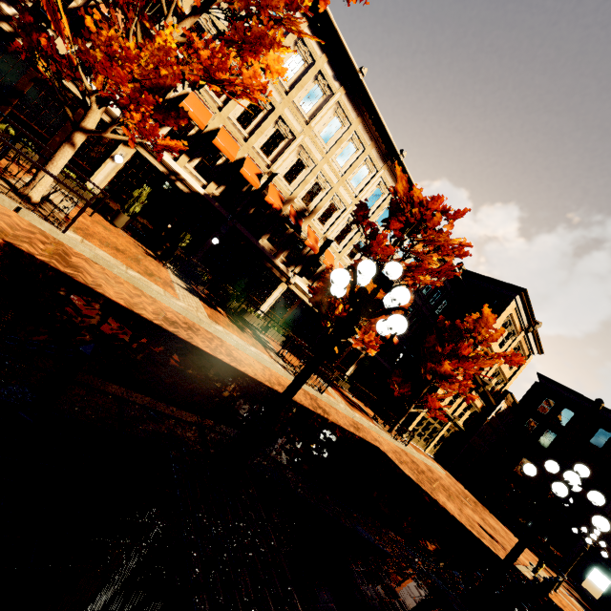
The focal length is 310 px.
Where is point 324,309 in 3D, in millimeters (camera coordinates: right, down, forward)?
(899, 208, 14758)

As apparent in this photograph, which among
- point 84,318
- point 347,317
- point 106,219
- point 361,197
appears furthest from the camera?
point 361,197

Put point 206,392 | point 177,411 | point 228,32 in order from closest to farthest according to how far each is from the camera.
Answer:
point 177,411 → point 206,392 → point 228,32

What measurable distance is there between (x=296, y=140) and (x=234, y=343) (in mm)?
11119

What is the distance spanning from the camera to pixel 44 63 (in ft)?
24.4

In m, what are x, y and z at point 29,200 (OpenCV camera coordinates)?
(-6.80, -2.59, 7.51)

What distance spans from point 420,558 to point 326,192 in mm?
16515

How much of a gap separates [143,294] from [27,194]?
128 inches

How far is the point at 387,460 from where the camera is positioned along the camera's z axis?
521 inches

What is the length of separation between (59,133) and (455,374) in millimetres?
22623

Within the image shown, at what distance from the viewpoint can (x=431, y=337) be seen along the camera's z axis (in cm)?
2036

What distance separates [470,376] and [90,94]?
76.1 feet

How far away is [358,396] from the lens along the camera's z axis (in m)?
25.4

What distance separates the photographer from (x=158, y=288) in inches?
376

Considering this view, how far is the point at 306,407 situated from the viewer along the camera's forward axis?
36.2ft

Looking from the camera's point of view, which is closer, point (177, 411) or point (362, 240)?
point (177, 411)

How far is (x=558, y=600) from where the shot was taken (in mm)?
13984

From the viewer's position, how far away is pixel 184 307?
9828mm

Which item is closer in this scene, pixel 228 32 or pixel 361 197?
pixel 228 32

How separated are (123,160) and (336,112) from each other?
10724mm

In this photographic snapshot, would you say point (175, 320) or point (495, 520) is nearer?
point (175, 320)

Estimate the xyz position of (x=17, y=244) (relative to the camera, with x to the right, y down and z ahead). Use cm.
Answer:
(-536, -113, 569)

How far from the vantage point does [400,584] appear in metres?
5.05
